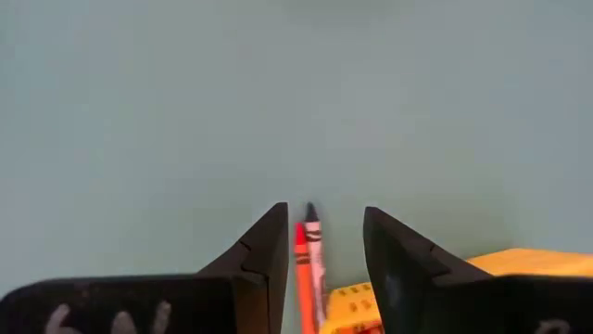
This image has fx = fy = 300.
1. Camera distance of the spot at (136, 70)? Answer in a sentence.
In this image, the depth of the spot at (136, 70) is roughly 18.3 cm.
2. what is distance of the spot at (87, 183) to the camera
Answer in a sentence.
The range from the camera to the spot at (87, 183) is 17.7 cm.
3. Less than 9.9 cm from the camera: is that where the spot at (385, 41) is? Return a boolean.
False
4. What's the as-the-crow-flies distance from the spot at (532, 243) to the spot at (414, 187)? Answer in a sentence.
A string stretched from the spot at (532, 243) to the spot at (414, 187) would measure 8.7 cm.
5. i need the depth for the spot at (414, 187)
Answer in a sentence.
From the lens, the spot at (414, 187) is about 19.3 cm away.
